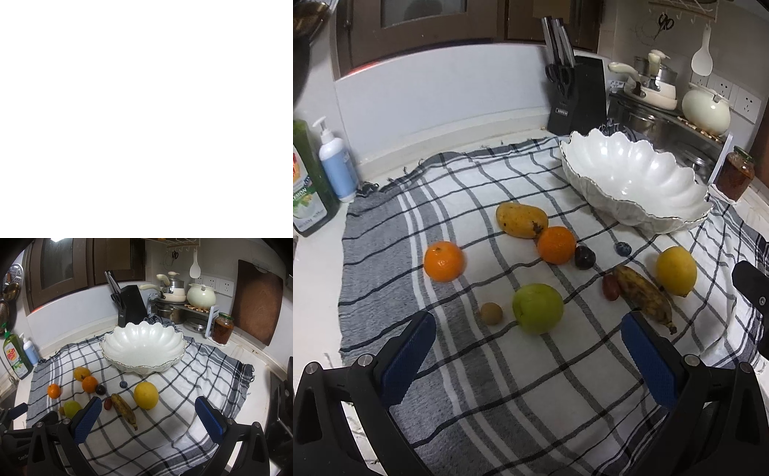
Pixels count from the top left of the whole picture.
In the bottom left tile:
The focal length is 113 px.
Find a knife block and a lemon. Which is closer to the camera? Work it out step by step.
Knife block: at (130, 305), depth ≈ 51.1 cm
Lemon: at (145, 394), depth ≈ 22.5 cm
Compare the depths: 22.5 < 51.1
Closer to the camera: lemon
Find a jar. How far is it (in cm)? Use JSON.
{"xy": [222, 328], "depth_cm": 42.0}
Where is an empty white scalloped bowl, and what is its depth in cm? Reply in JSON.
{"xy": [118, 355], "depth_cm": 38.5}
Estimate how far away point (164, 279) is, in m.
0.407
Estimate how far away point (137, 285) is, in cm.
58.3
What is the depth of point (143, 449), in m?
0.177
